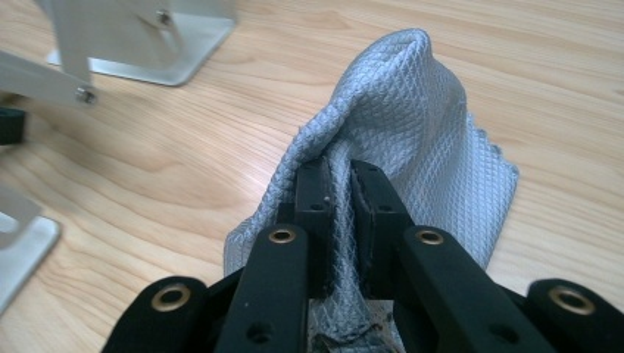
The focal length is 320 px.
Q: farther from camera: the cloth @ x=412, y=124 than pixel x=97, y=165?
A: Nope.
